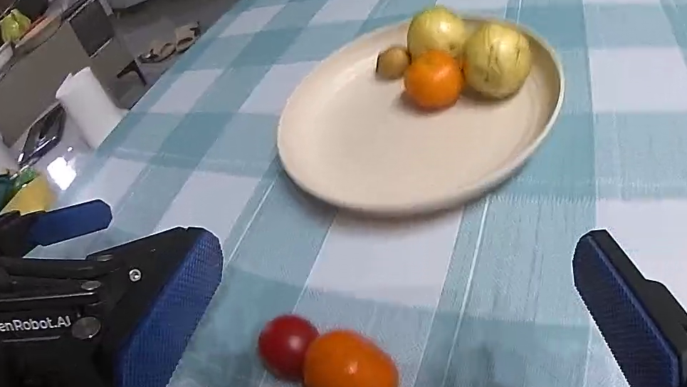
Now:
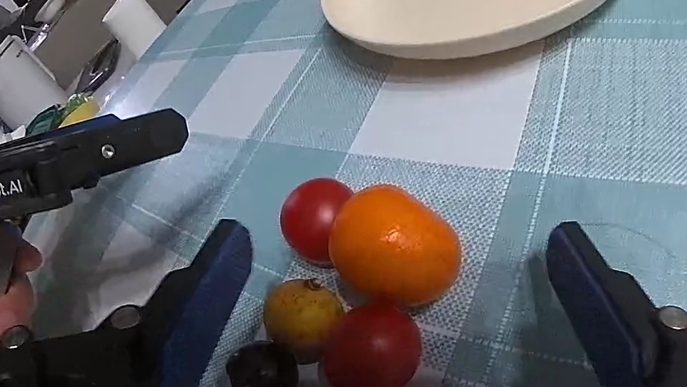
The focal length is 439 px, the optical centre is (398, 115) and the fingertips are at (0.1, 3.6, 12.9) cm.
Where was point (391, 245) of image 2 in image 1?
[351, 376]
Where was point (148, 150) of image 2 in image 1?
[165, 271]
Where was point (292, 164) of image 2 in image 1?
[256, 289]
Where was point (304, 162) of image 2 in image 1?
[267, 289]
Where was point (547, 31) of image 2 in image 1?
[469, 197]
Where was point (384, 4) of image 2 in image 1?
[331, 151]
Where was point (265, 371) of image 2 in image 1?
out of view
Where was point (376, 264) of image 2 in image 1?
out of view
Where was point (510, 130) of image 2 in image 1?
[435, 277]
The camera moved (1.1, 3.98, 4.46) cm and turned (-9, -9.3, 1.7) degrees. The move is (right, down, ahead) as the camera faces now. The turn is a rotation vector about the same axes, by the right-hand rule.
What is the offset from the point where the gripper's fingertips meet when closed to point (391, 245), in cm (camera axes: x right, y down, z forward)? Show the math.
Match in image 1: (351, 376)
Lens distortion: too large to triangulate
Estimated depth ≈ 11.2 cm
Right of the camera = (x - centre x) × depth / focal length = (391 - 398) × 11.2 / 439 = -0.2 cm
Down from the camera = (y - centre y) × depth / focal length = (245 - 115) × 11.2 / 439 = 3.3 cm
Offset = (right, down, depth) - fingertips = (-0.2, 3.3, 11.2) - (0.1, 3.6, 12.9) = (-0.3, -0.3, -1.7) cm
Between the fingers? yes
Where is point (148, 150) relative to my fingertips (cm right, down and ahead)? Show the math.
Match in image 1: (165, 271)
Lens distortion: too large to triangulate
Estimated depth ≈ 14.1 cm
Right of the camera ≈ -9.1 cm
Down from the camera ≈ 1.3 cm
Offset = (right, down, depth) - fingertips = (-9.1, 1.3, 14.1) - (0.1, 3.6, 12.9) = (-9.2, -2.3, 1.2) cm
Between the fingers? no
